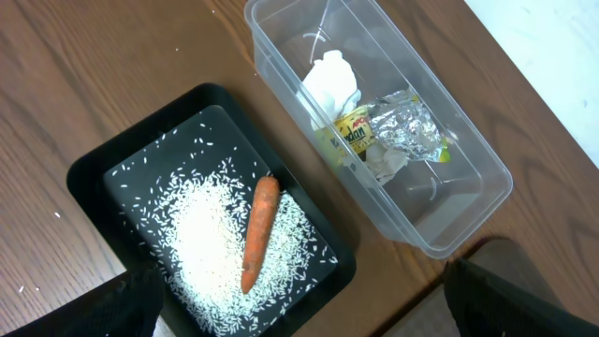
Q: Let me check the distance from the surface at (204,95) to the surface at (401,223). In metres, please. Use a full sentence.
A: The straight-line distance between the surface at (204,95) and the surface at (401,223) is 0.256 m.
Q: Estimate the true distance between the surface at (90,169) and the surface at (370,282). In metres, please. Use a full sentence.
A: The surface at (370,282) lies at a distance from the surface at (90,169) of about 0.339 m.
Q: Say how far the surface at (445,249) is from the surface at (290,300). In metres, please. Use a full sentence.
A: The estimated distance from the surface at (290,300) to the surface at (445,249) is 0.177 m.
